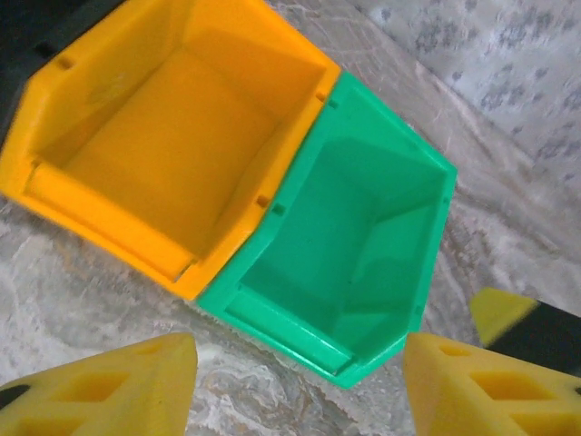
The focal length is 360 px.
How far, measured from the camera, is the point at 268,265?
26.6cm

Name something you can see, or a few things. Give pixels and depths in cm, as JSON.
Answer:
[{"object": "green bin", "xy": [354, 227], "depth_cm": 31.2}, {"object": "black bin", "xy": [27, 41], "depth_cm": 16.2}, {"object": "yellow-orange bin", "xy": [163, 136], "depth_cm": 25.5}]

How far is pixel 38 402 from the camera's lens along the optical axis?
5.9 centimetres

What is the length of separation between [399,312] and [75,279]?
20.3 centimetres

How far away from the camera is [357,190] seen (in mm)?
324

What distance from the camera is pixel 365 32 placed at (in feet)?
1.303

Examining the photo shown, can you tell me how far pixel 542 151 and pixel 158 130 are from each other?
49.1cm

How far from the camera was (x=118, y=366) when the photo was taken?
0.233ft

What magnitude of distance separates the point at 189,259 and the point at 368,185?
0.592ft

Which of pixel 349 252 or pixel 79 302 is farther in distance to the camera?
pixel 349 252

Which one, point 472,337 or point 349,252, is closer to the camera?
point 349,252

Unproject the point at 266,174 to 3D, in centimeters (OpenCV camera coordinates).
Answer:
(-1.6, -2.5, 20.1)

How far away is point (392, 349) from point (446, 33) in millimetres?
354

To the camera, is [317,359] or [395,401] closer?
[317,359]

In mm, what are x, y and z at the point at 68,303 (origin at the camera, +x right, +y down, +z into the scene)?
(-133, 50, 207)

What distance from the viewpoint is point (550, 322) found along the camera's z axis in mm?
168

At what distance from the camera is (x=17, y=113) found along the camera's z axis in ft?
0.542

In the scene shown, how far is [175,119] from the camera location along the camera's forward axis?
262mm
